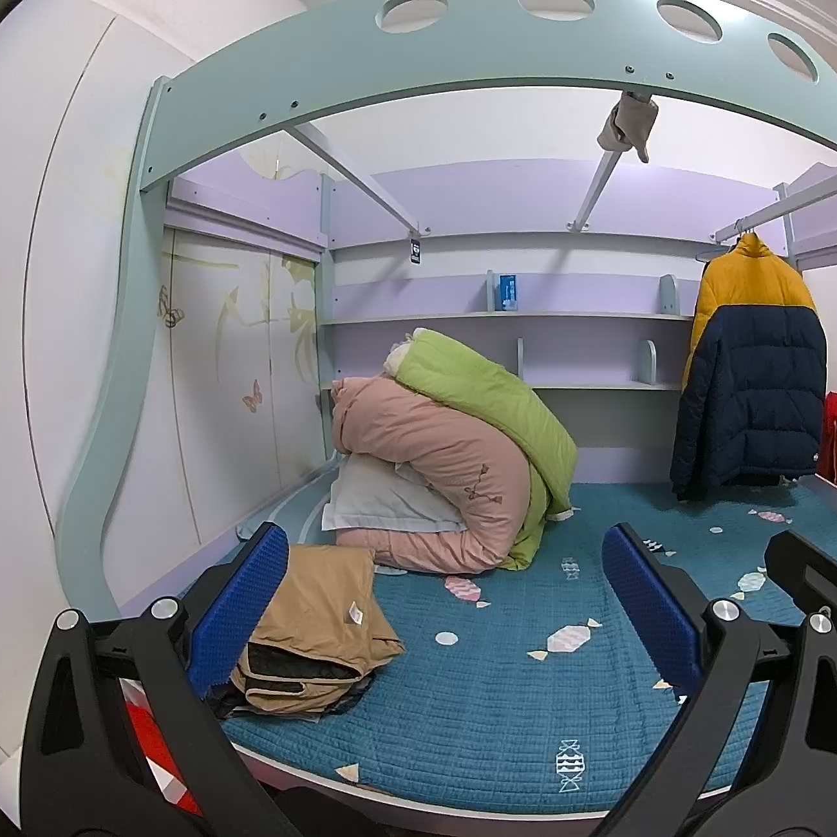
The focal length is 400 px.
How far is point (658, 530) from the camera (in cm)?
102.2
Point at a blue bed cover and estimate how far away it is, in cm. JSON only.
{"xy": [495, 696], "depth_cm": 53.2}
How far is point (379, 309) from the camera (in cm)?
144.7
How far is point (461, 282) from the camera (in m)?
1.370
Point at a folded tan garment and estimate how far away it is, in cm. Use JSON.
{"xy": [317, 630], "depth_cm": 49.6}
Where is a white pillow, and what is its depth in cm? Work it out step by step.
Position in the image: (373, 503)
Edges: (393, 531), (395, 466)
Size in the image = √((395 − 393)² + (531 − 466)²) = 65 px
Physical size ≈ 16.3 cm
Distance from the camera = focal length × physical size ÷ size in the image = 400 × 16.3 ÷ 65 = 100.3 cm
